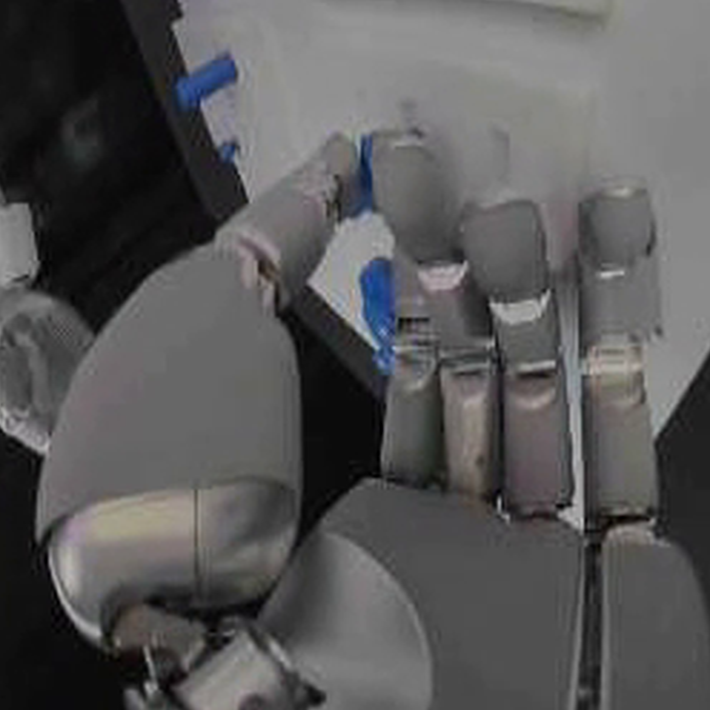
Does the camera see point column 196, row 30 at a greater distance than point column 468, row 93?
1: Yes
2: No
1
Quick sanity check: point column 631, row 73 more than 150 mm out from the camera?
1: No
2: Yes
1
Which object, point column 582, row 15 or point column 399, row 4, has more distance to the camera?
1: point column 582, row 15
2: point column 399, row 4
2
